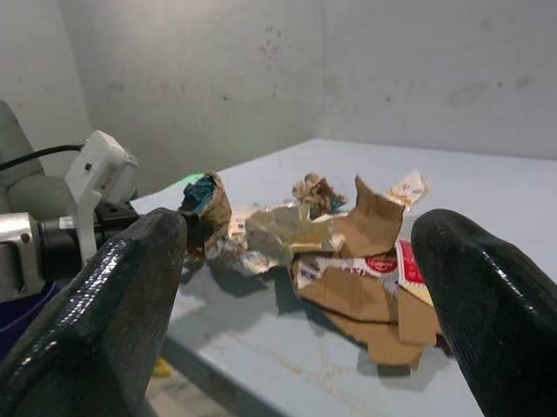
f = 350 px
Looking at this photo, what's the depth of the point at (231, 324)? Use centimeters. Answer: 31.7 cm
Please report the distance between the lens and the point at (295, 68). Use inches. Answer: 39.4 in
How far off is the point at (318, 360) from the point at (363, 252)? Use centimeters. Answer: 14.6 cm
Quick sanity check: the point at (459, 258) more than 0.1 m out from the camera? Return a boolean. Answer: False
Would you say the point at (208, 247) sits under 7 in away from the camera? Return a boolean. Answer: False
